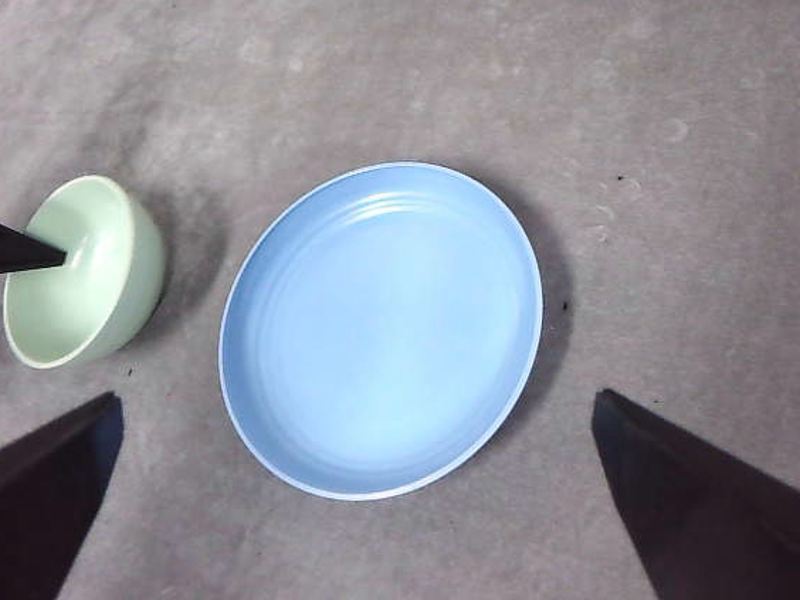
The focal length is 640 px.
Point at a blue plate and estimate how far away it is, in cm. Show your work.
Location: (382, 331)
Endpoints: (380, 165), (380, 498)
Size in the image = 498 - 165 = 333 px
Actual size ~ 19.6 cm
Distance = focal length * actual size / size in the image = 640 * 19.6 / 333 = 37.7 cm
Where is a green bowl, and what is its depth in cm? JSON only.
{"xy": [84, 275], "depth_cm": 50.1}
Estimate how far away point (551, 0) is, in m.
0.431
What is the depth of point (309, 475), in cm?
34.1
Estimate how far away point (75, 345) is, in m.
0.465
